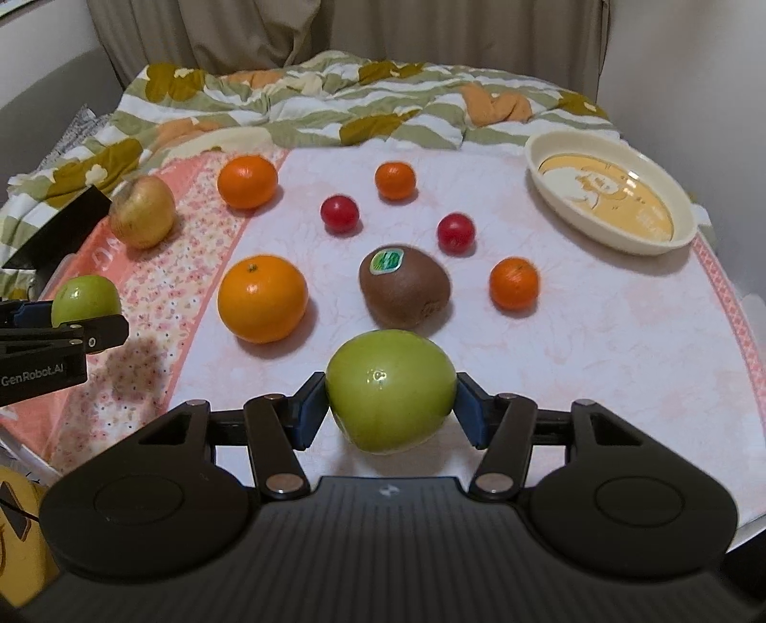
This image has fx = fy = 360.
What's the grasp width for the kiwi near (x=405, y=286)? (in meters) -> About 0.053 meters.
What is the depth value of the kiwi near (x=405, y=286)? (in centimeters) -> The camera is 20.9 centimeters from the kiwi near (x=405, y=286).
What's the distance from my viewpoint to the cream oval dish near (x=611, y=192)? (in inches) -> Approximately 12.7 inches.
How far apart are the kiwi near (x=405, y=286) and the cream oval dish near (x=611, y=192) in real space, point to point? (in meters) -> Close to 0.278 meters.
